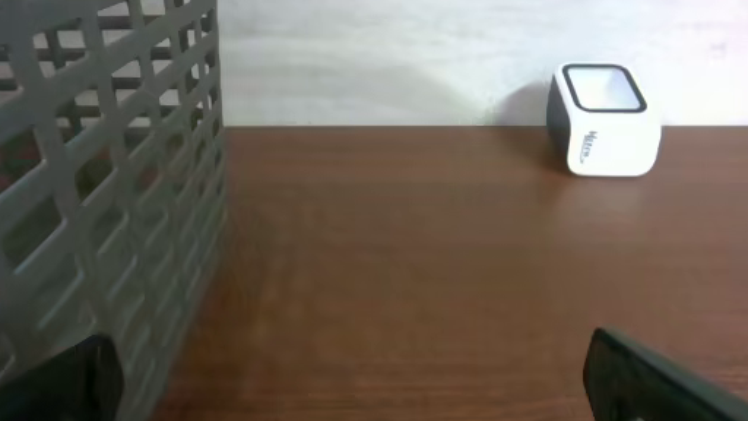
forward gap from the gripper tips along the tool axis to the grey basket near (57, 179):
0.07 meters
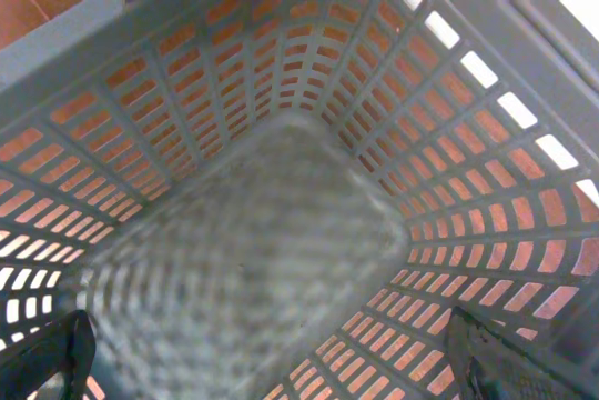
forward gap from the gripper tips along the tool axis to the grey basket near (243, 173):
0.32 meters
